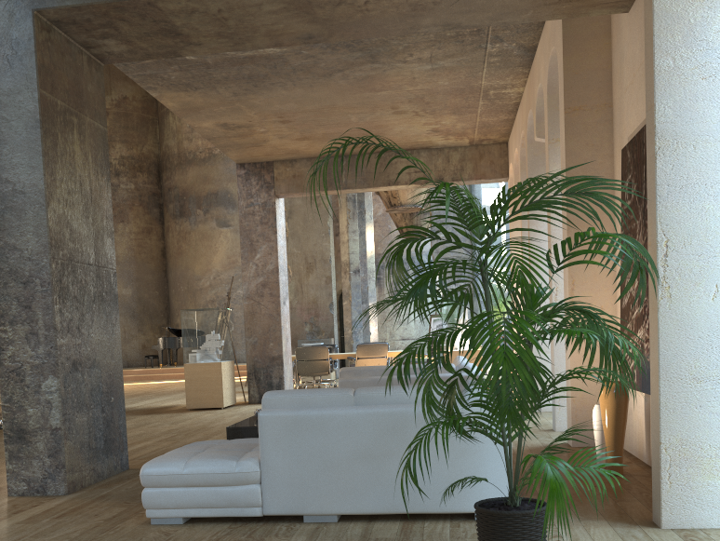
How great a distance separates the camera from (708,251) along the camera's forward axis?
3.98 metres

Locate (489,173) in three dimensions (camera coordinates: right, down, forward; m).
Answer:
(1.98, -1.45, 12.98)

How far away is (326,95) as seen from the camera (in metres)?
10.0

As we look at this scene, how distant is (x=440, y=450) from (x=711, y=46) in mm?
2303

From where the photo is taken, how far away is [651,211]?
410 cm

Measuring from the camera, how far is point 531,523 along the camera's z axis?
3.19m

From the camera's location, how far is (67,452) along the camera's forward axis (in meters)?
5.50

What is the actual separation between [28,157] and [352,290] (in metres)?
13.8

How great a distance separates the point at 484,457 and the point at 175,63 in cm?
596

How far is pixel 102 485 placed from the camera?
5.77m

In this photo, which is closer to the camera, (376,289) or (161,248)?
(376,289)

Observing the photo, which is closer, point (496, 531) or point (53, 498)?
point (496, 531)

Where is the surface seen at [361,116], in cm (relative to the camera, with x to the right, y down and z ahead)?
(1, -196, 1106)

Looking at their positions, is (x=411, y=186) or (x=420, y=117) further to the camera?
(x=411, y=186)

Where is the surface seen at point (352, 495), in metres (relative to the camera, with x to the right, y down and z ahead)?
(-0.04, 1.20, 4.27)

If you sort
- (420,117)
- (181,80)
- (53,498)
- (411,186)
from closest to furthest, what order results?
1. (53,498)
2. (181,80)
3. (420,117)
4. (411,186)

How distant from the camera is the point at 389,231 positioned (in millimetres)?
26613

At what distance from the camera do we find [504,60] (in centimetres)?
919

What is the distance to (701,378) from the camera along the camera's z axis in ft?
12.9

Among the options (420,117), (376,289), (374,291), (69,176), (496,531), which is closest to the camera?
(496,531)

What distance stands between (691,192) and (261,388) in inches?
390

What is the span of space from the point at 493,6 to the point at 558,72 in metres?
1.41

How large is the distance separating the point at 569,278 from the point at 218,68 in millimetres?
4346
